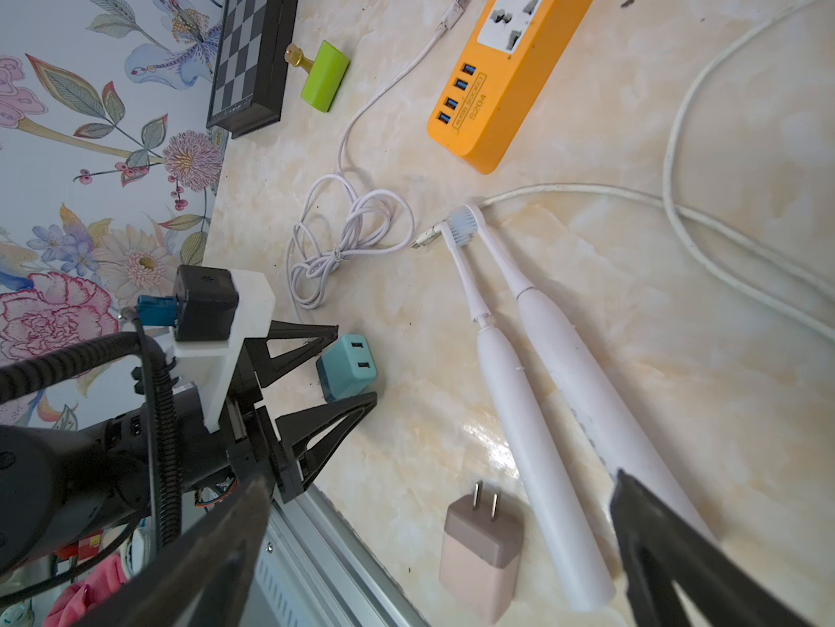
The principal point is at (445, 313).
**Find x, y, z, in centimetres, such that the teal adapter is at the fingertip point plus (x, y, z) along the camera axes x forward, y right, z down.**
18.3, -7.6, -0.2

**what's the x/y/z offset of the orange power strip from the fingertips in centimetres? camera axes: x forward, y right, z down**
11.2, 4.8, -19.8

